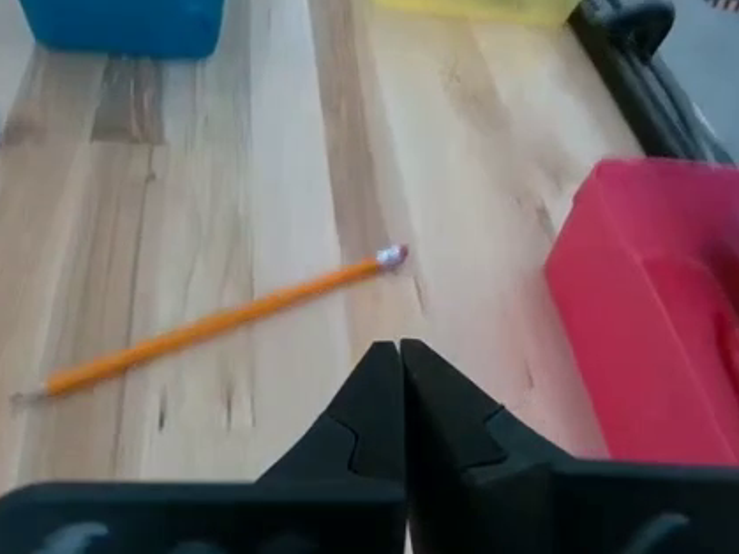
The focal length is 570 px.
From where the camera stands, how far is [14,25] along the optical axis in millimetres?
337

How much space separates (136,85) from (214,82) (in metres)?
0.05

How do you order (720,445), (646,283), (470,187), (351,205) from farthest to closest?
1. (470,187)
2. (351,205)
3. (646,283)
4. (720,445)

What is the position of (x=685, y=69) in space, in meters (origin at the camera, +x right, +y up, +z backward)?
(1.205, 0.795, -2.285)

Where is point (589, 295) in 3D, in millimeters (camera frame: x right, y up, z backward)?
(102, -9, -275)

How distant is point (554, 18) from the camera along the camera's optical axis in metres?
0.48

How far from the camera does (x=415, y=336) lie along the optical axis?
0.903 ft

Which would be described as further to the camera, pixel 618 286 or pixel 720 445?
pixel 618 286

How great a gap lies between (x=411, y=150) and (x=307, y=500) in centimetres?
33.3

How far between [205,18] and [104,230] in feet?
0.49

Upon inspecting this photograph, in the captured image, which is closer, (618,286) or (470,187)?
(618,286)

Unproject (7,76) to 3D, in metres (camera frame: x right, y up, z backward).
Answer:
(-0.206, 0.114, -0.311)

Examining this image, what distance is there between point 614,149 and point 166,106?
295 millimetres

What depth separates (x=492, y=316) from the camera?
11.57 inches

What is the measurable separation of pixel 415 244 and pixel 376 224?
2.3cm

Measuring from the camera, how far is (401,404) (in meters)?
0.08

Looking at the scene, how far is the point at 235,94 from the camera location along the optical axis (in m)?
0.35

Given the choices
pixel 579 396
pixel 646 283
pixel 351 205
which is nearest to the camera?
pixel 646 283

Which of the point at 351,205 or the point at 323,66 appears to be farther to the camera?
the point at 323,66

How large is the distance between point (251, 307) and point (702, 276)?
10.18 inches

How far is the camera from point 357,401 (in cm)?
7.9

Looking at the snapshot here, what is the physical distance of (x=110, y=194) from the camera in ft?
0.92

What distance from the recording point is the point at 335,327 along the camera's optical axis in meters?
0.27
